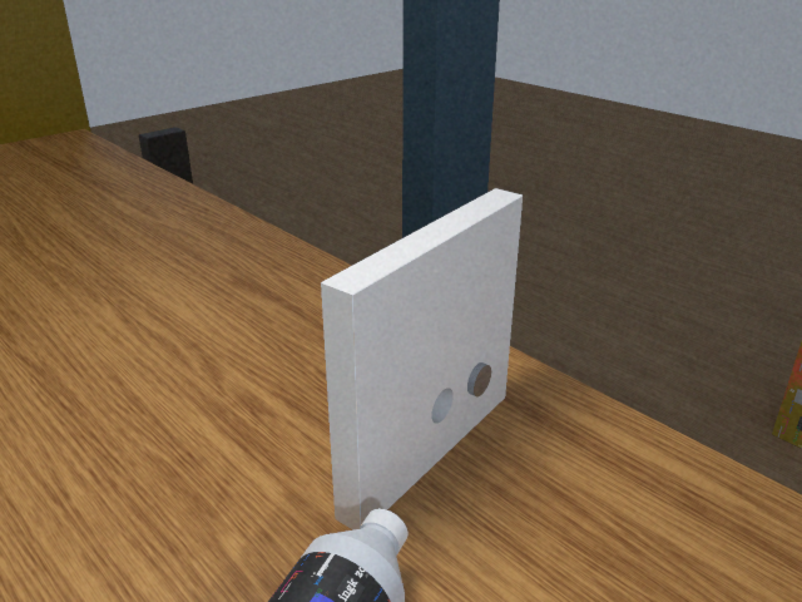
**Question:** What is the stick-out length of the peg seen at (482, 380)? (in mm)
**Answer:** 6

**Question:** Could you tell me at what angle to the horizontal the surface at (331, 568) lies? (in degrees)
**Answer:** 1

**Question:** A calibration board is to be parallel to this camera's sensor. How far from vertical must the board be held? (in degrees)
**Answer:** 29

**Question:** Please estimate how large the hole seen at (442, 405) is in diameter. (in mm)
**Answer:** 30

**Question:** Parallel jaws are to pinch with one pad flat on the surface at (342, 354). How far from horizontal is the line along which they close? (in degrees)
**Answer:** 0

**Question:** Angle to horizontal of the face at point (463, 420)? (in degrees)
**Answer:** 90

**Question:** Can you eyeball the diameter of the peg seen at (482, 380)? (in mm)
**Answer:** 28

